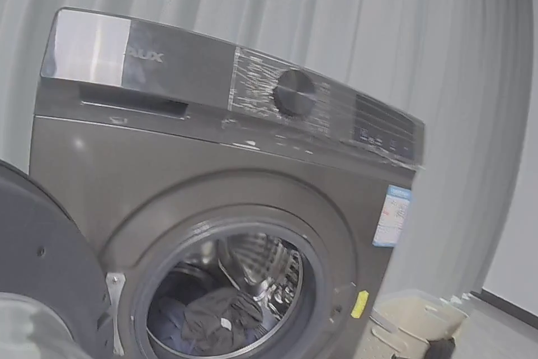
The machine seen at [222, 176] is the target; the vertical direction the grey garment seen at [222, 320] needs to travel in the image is up.
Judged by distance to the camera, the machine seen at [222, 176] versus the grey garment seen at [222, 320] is closer.
